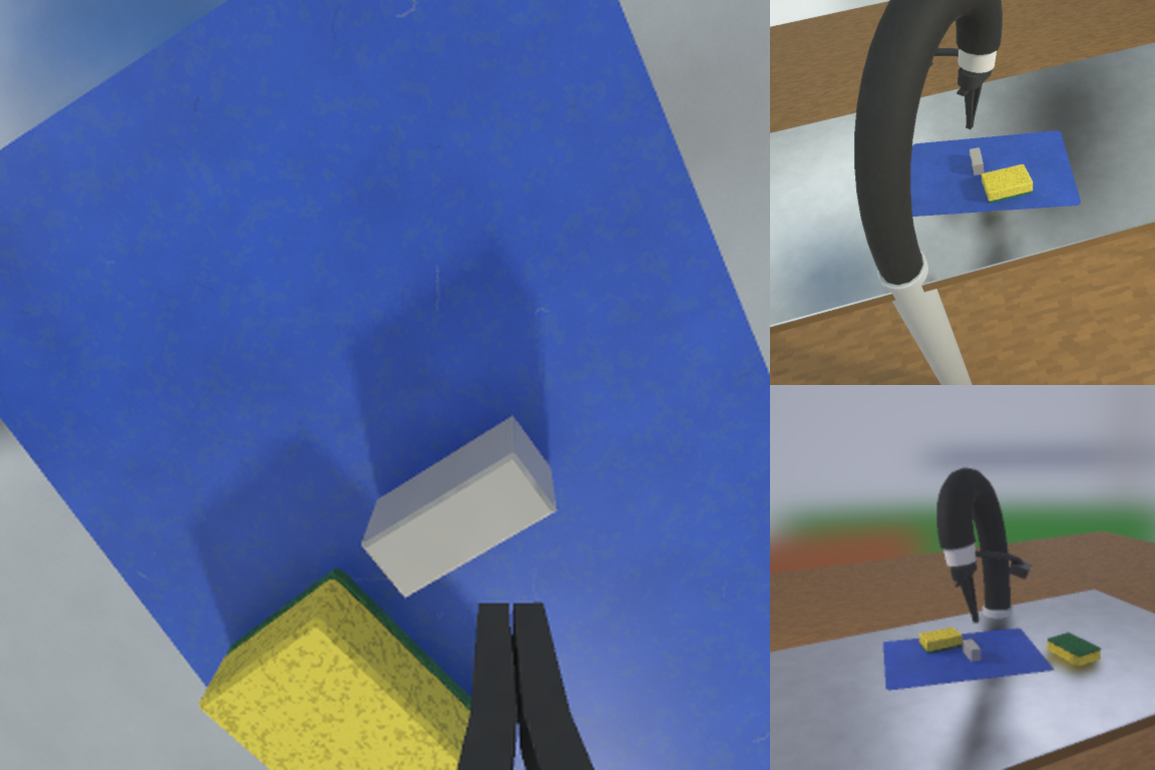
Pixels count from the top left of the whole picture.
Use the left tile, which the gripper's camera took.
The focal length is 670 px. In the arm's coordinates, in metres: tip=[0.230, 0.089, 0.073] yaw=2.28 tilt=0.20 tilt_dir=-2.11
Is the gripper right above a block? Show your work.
Block: pixel (460, 507)
Where the gripper would land: (508, 483)
Error right in the picture: about -0.014 m
Error up in the picture: about -0.009 m
Picture right, in the arm's axes = (cos(yaw), sin(yaw)) = (cos(2.28), sin(2.28)) = (-0.651, 0.759)
Picture up, in the arm's axes = (-sin(yaw), cos(yaw)) = (-0.759, -0.651)
Move = error right * picture right + error up * picture up = -0.014 * (-0.651, 0.759) + (-0.009) * (-0.759, -0.651) = (0.016, -0.005) m
Goal = tip + move = (0.230, 0.089) + (0.016, -0.005) = (0.246, 0.084) m
Length of the move = sqrt(0.016^2 + (-0.005)^2) = 0.017 m
Lined up (within 0.02 m)? 0.017 < 0.02, so yes
